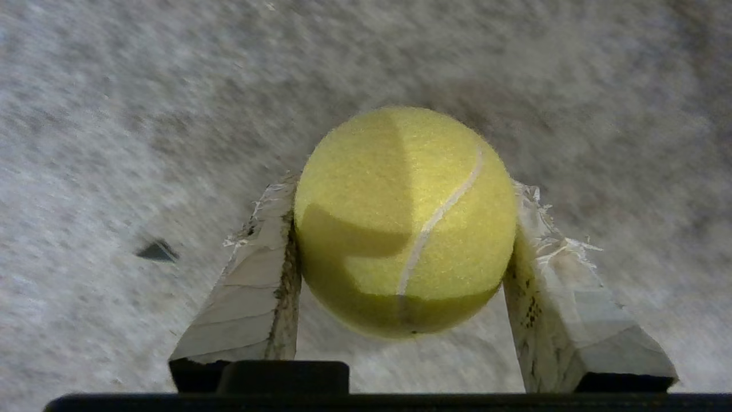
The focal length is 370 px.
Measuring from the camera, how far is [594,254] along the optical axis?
0.172 metres

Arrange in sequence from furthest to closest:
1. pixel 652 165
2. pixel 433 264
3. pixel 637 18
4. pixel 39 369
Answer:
pixel 39 369
pixel 652 165
pixel 637 18
pixel 433 264

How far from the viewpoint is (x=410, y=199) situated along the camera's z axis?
0.293 ft

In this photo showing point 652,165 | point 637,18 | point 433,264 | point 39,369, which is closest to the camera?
point 433,264

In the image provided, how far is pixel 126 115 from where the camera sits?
0.474 ft

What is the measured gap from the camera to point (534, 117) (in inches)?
5.72

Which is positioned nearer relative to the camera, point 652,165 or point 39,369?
point 652,165

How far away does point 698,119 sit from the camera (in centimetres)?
14.5

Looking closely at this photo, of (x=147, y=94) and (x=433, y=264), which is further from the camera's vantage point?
(x=147, y=94)

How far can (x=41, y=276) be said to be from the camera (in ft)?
0.580

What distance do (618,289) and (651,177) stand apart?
6.0 cm

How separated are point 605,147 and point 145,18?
0.609 ft

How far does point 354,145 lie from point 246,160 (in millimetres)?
69

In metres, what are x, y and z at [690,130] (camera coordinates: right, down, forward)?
(0.134, -0.033, 0.147)

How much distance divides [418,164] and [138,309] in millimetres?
170

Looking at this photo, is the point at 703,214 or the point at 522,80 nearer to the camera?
the point at 522,80

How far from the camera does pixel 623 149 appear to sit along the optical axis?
0.495 feet

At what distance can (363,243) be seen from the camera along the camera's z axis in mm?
90

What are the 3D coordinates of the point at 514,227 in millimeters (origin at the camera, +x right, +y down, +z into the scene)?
(41, 5, 101)

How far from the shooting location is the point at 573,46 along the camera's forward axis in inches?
5.28

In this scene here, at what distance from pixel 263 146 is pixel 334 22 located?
0.181 ft

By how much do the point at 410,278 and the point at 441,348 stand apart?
125 mm

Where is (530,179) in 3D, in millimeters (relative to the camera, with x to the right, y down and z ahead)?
(71, -13, 156)
